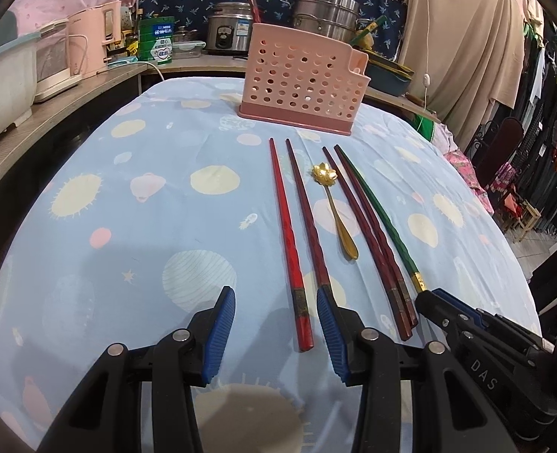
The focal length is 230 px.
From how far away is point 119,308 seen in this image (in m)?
0.111

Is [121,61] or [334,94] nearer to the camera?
[334,94]

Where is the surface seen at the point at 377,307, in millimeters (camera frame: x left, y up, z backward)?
(-70, -57, -146)

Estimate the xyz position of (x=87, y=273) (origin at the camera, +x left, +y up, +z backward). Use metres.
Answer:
(0.132, -0.032, -0.118)

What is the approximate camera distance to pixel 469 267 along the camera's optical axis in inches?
7.59

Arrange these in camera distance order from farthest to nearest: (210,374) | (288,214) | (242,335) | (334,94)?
(334,94), (288,214), (242,335), (210,374)

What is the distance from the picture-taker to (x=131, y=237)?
0.479 feet

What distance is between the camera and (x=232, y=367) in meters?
0.106

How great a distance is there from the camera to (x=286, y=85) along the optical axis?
280 millimetres

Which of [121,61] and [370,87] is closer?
[121,61]

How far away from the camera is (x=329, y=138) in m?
0.309

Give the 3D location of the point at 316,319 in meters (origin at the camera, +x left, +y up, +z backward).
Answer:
(-0.023, -0.058, -0.134)

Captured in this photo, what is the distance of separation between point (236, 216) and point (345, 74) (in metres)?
0.262

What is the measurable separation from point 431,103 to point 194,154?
4.847 feet

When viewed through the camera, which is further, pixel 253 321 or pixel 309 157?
pixel 309 157

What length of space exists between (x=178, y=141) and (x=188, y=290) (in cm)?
18.8

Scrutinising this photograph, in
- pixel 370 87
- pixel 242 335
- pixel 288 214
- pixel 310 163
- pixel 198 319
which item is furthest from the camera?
pixel 370 87

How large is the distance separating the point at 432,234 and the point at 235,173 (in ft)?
0.714

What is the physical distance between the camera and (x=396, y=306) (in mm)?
145

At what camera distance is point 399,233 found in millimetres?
203

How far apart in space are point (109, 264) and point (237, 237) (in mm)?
97

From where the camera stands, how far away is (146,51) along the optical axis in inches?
19.52
